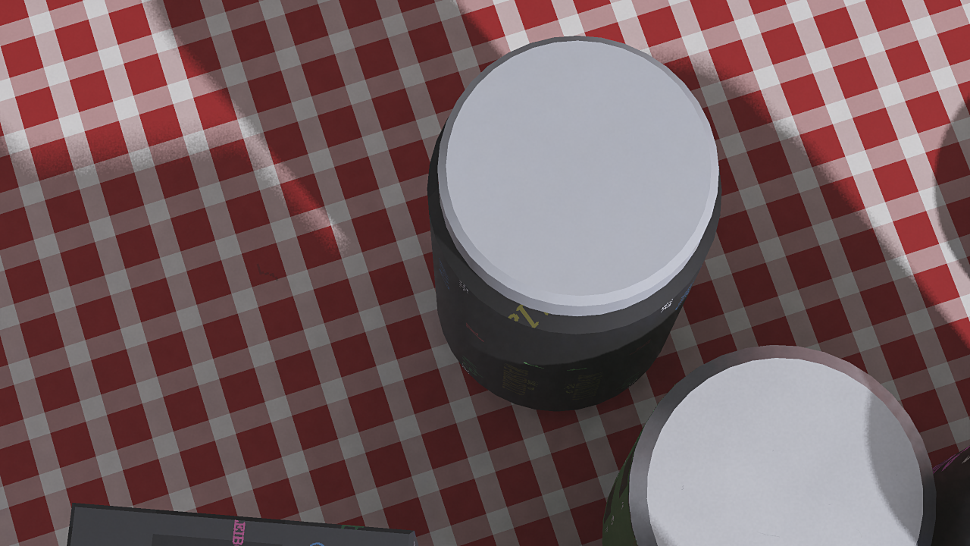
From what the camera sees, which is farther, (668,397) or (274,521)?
(668,397)

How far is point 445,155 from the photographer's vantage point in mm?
461

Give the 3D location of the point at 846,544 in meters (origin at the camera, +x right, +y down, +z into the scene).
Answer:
(0.086, 0.064, 0.470)

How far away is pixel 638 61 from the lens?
466 millimetres

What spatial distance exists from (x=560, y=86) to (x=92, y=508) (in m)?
0.164

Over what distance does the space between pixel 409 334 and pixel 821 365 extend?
0.154m

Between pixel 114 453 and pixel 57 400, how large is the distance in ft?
0.077

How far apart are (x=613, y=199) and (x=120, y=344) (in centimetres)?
19.6

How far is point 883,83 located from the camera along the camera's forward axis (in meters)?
0.612

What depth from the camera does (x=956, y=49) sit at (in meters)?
0.615

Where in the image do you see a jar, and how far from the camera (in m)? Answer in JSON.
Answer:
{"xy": [569, 219], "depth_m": 0.457}

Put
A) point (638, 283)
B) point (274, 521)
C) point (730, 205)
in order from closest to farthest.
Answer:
point (274, 521) → point (638, 283) → point (730, 205)

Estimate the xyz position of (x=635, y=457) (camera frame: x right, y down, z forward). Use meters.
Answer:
(0.036, 0.044, 0.478)

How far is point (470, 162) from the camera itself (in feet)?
1.510

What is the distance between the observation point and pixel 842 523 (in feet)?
1.544

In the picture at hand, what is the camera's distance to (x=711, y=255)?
599 mm

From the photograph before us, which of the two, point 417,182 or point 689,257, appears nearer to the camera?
point 689,257

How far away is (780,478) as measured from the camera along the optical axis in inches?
18.63
